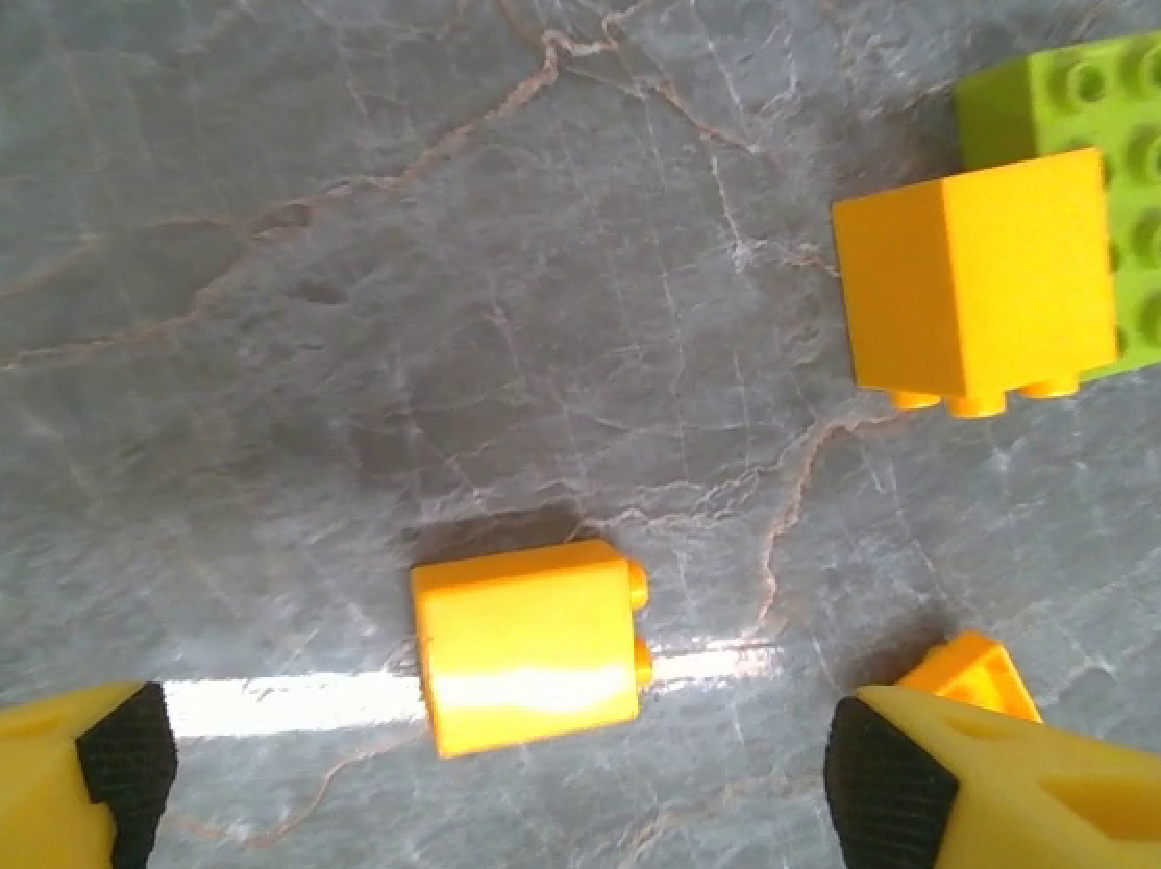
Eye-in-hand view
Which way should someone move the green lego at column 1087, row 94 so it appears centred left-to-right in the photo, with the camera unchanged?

left

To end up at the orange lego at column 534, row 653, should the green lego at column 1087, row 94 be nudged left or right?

left

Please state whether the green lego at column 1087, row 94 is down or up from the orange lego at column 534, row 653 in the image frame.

up

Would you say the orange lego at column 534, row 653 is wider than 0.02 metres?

yes

